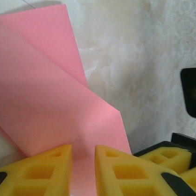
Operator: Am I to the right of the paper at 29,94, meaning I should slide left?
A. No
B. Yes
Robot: B. Yes
